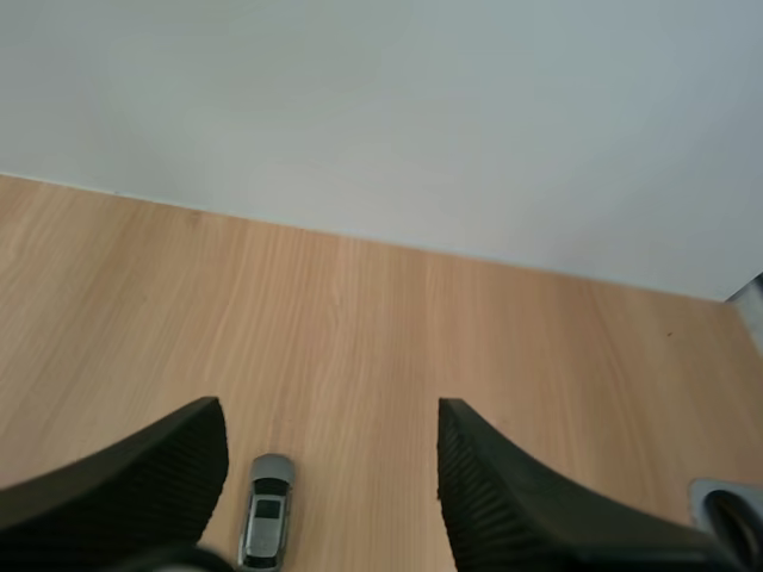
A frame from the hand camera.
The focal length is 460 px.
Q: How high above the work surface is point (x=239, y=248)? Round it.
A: 0 centimeters
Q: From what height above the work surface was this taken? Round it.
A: 31 centimeters
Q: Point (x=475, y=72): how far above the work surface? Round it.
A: 17 centimeters
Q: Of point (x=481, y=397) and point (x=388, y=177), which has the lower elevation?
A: point (x=481, y=397)
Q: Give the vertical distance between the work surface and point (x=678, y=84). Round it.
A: 20 centimeters
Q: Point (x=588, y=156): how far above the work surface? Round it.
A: 13 centimeters
